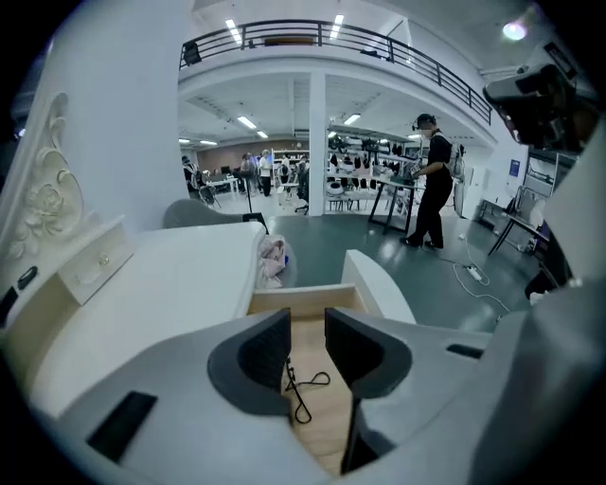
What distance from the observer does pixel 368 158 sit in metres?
2.223

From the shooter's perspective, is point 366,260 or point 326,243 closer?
point 366,260

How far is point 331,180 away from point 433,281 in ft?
7.587

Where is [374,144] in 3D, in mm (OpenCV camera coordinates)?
(1201, -1688, 2116)

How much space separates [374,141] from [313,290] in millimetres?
2900

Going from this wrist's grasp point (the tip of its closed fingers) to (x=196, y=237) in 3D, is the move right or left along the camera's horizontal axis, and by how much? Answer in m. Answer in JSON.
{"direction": "left", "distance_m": 0.260}

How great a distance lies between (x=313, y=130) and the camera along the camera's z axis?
74.04 inches

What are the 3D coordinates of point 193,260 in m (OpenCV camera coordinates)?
(-0.200, 0.036, 0.214)

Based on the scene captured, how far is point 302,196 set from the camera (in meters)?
3.325

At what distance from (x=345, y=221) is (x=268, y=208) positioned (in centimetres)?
216.8

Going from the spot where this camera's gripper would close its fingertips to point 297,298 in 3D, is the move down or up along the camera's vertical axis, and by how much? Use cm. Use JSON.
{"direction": "down", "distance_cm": 5.1}

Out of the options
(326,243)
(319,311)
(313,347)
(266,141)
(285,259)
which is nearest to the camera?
(313,347)

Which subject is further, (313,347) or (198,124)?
(198,124)

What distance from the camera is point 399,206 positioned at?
3.118m

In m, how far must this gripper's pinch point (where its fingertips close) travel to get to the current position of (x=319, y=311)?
0.173

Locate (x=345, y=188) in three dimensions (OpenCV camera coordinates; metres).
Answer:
(0.828, -1.110, 2.911)

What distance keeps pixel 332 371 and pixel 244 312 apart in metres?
0.168

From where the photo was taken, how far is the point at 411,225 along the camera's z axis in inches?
93.24

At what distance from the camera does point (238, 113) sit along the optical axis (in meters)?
2.988

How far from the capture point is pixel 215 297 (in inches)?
6.01

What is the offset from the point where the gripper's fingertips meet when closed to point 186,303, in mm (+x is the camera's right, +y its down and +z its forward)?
(-159, 27, 29)

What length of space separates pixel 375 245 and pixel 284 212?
7.721ft

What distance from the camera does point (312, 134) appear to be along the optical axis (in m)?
1.921

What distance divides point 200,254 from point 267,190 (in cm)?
519.0

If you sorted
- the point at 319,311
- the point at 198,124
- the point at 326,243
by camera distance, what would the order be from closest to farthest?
the point at 319,311 → the point at 326,243 → the point at 198,124

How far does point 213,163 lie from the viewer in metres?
4.522
